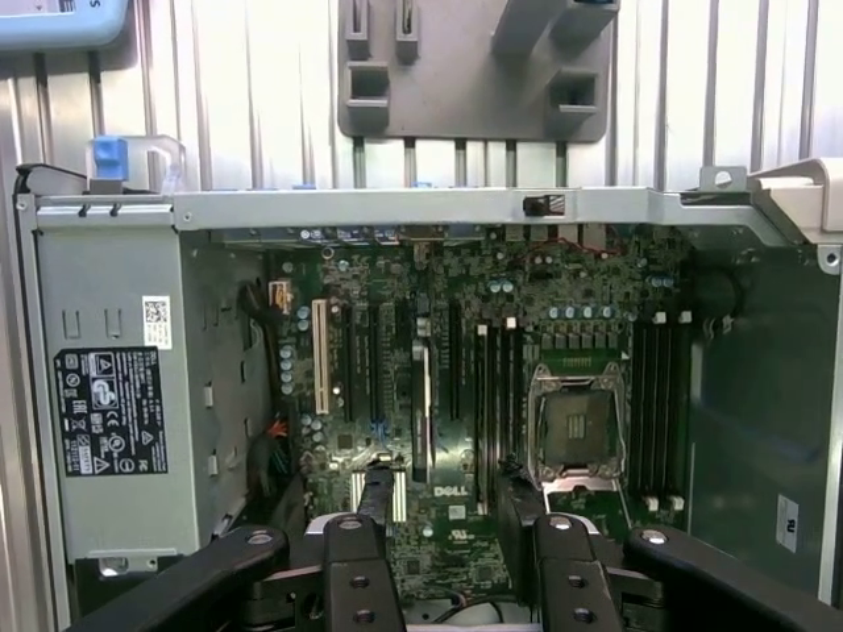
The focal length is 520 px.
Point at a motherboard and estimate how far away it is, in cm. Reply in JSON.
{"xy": [443, 354], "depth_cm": 40.1}
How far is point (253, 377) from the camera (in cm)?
36.1
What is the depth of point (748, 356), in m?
0.339
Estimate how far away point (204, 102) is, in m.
0.400
